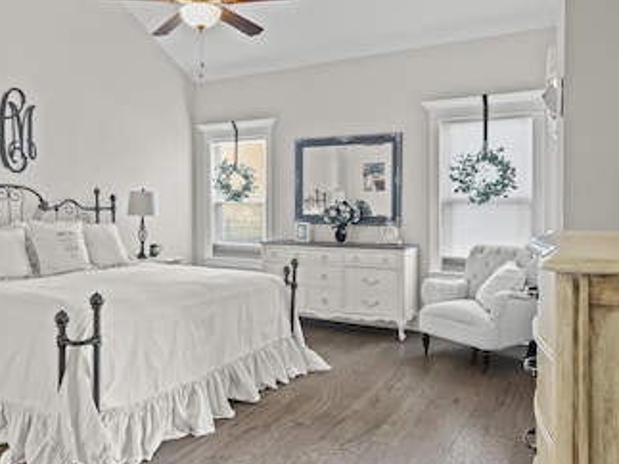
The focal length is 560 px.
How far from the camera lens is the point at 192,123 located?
6.94 meters

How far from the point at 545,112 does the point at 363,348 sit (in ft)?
8.63

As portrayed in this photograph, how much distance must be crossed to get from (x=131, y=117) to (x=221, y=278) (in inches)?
116

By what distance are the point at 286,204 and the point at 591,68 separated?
173 inches

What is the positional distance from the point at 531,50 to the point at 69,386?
15.3 ft

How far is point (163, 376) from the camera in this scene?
311cm

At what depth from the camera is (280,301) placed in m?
4.23

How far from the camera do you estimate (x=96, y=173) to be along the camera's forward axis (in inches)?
218

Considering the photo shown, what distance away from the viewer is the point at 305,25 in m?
5.76

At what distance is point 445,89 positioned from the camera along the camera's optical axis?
5.57 m

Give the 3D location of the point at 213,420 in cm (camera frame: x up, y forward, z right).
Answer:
(-115, 338, -59)

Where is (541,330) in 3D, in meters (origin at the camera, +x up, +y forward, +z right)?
(-0.23, 1.39, 0.54)

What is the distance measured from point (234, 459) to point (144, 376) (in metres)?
0.64

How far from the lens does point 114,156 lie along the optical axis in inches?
227

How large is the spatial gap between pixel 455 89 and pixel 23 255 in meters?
4.13

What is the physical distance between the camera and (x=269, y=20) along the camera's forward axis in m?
5.76

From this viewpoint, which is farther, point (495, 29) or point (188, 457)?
point (495, 29)

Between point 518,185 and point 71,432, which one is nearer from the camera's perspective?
point 71,432

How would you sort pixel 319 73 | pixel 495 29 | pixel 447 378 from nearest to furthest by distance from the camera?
pixel 447 378 → pixel 495 29 → pixel 319 73

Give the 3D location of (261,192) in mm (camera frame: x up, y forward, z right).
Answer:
(474, 6682, -600)

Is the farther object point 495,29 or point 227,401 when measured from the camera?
point 495,29

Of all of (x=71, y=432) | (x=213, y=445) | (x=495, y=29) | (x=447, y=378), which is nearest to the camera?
(x=71, y=432)

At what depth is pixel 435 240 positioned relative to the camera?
5.69 m
